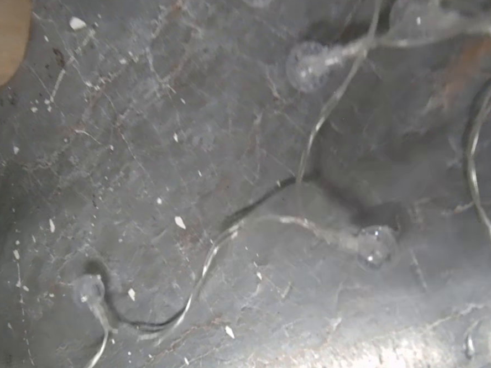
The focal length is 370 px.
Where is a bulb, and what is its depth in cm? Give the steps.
Pixel: (376, 240)
Edge pixels: (356, 246), (397, 246)
Span in the image = 397 - 356 = 41 px
Physical span: about 1.6 cm
Depth = focal length * physical span / span in the image = 370 * 1.6 / 41 = 14.4 cm
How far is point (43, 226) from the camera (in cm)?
21.5
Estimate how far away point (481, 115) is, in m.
0.134
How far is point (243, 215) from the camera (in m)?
0.172
